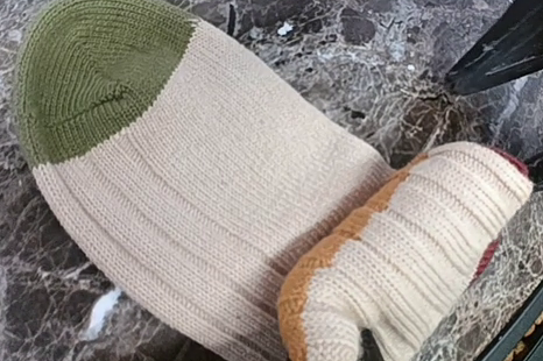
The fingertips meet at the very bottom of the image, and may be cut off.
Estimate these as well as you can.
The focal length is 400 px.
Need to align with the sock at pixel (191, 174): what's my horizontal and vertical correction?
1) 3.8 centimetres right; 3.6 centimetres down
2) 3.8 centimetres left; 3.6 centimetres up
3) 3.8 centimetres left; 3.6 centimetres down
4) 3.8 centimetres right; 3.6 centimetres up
2

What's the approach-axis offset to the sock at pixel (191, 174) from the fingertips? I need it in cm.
2.6 centimetres

